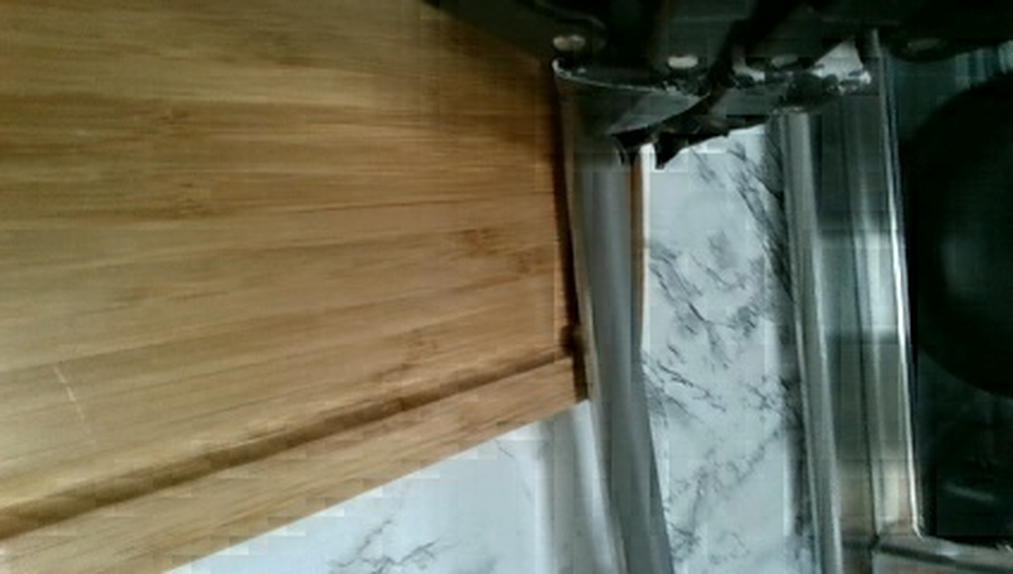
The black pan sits 34.3 cm from the camera.
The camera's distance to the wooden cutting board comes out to 15.1 cm.
